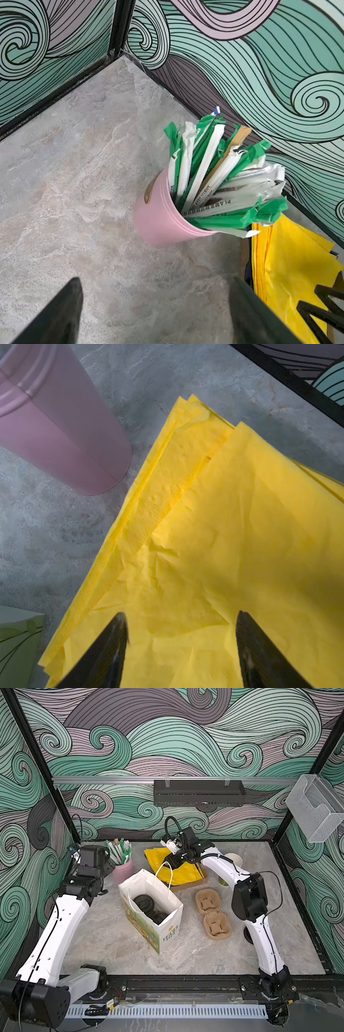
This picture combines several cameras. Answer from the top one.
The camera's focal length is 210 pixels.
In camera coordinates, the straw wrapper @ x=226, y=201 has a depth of 27.2 centimeters.
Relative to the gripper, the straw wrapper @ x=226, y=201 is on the right.
